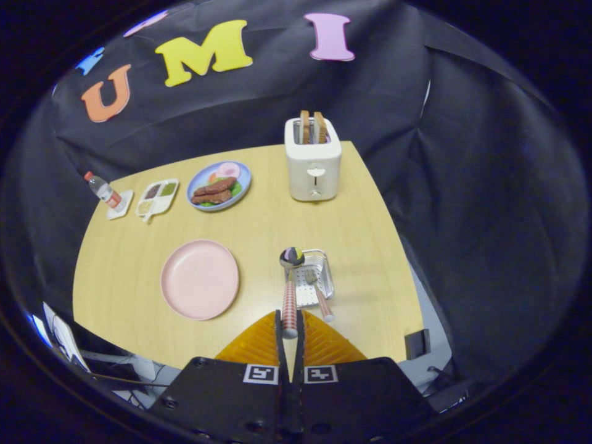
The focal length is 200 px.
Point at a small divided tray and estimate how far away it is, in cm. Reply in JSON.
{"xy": [157, 198], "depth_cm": 52.9}
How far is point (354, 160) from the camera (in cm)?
62.2
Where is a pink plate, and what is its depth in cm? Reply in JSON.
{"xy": [200, 279], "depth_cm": 39.4}
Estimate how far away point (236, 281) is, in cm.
37.5
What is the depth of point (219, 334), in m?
0.32
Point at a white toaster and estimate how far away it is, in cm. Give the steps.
Location: (313, 161)
Endpoints: (287, 159), (340, 159)
Size in the image = 340 - 287 = 53 px
Actual size ≈ 11.0 cm
Depth = focal length * actual size / size in the image = 200 * 11.0 / 53 = 41.5 cm
